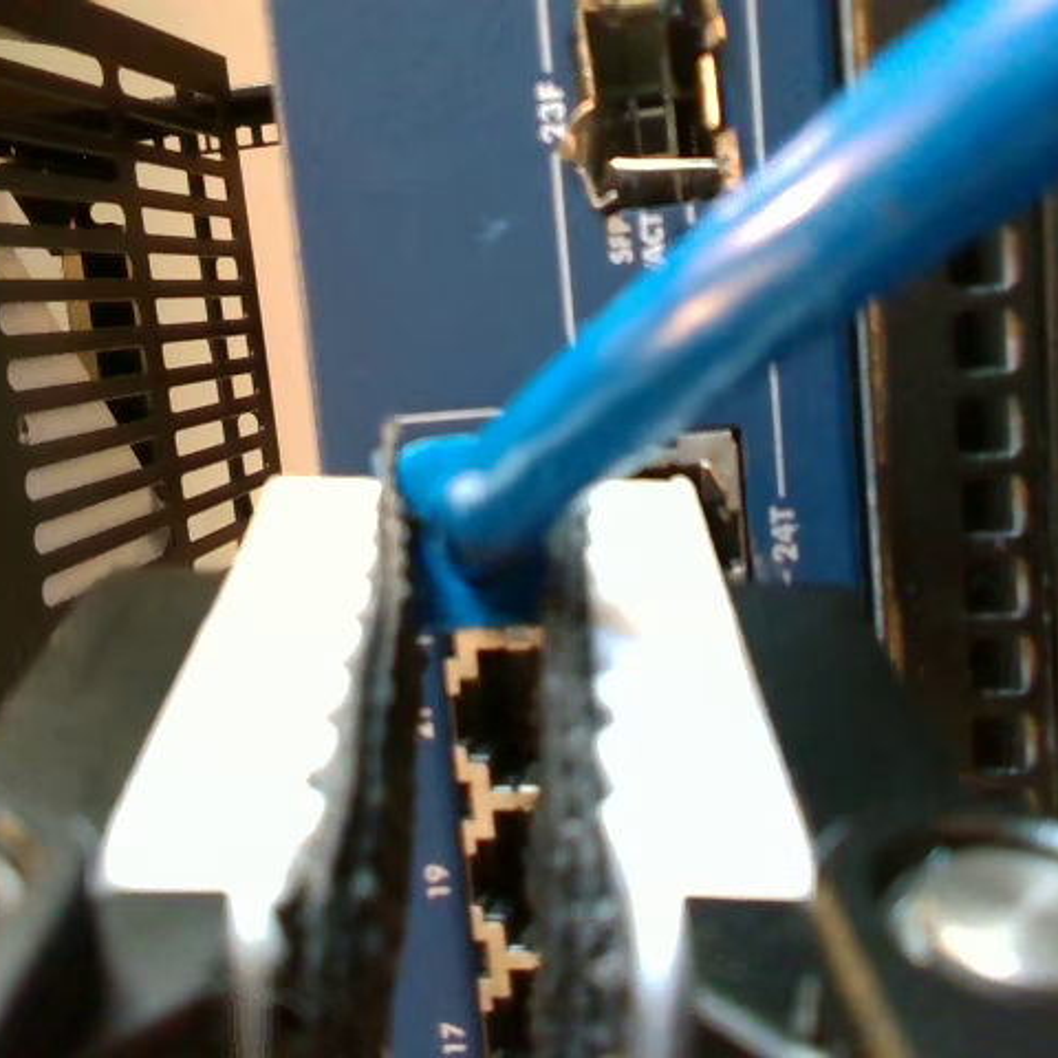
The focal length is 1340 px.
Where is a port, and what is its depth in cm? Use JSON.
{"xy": [649, 142], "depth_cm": 11.2}
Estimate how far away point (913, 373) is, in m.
0.104
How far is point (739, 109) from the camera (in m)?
0.111
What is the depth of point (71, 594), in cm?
41.6
